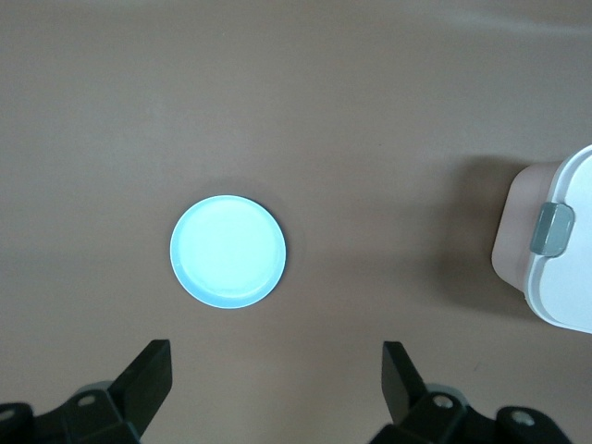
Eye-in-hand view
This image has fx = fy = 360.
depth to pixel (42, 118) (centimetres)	56.3
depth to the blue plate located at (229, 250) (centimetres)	58.7
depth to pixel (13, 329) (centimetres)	61.3
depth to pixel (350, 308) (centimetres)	60.6
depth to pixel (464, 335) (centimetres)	61.3
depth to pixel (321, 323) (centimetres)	61.0
